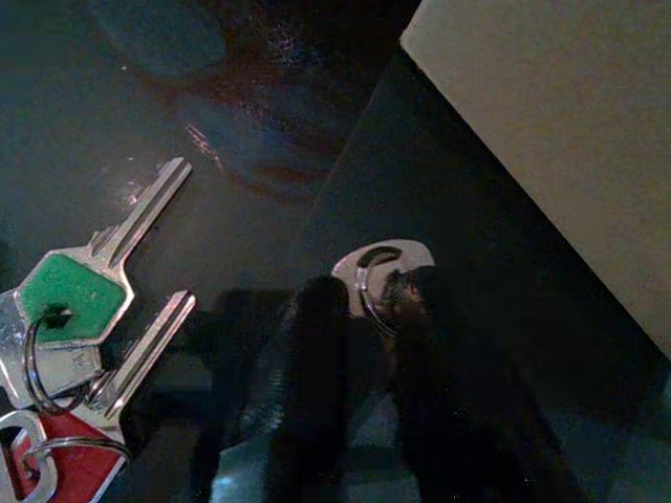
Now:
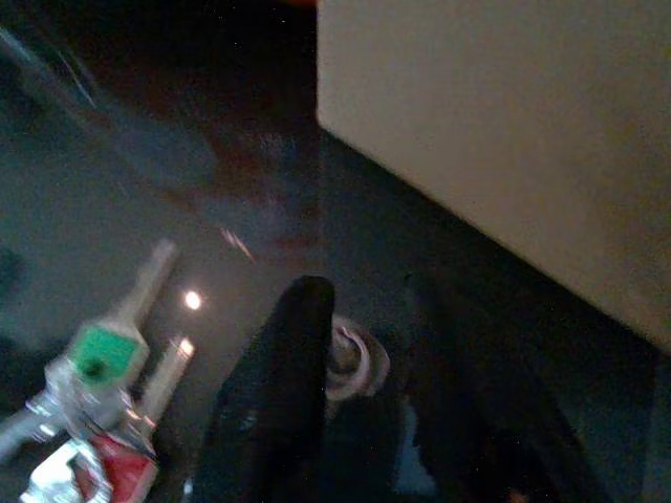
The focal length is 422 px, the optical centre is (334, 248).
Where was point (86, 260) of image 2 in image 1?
[58, 158]
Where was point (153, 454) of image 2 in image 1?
[123, 443]
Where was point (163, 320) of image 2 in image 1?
[158, 264]
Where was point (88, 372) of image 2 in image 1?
[45, 318]
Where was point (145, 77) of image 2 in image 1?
out of view
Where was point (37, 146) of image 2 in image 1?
out of view
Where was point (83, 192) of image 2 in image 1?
[64, 56]
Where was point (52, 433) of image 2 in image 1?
out of view
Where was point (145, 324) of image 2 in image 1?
[132, 265]
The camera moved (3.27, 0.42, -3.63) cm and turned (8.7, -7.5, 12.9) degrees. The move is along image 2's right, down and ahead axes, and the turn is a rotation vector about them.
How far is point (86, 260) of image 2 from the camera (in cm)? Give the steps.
Match in image 1: (58, 158)
Lens distortion: small
With the camera's turn undone = (58, 158) rotated by (-8.7, 7.5, -12.9) degrees = (128, 279)
Disparity in x = 128 - 86 = 42 px
Pixels from centre = 128 - 334 = -206 px
Depth = (focal length * move right - pixels from centre * move ahead) / disparity = (422 * 3.27 - (-206) * (-3.63)) / 42 = (1379.94 - 747.78) / 42 = 632.16 / 42 = 15.1 cm
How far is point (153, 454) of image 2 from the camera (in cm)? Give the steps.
Match in image 1: (123, 443)
Lens distortion: small
With the camera's turn undone = (123, 443) rotated by (-8.7, 7.5, -12.9) degrees = (229, 554)
Disparity in y = 554 - 454 = 100 px
Pixels from centre = 554 - 248 = 306 px
Depth = (focal length * move down - pixels from centre * move ahead) / disparity = (422 * 0.42 - 306 * (-3.63)) / 100 = (177.24 - (-1110.78)) / 100 = 1288.02 / 100 = 12.9 cm
